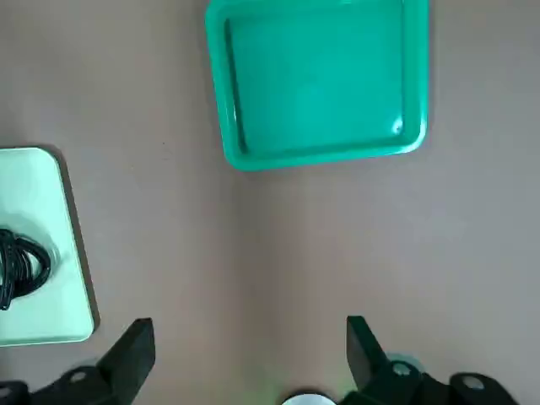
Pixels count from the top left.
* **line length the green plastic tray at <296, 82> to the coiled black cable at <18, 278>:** 0.602 m
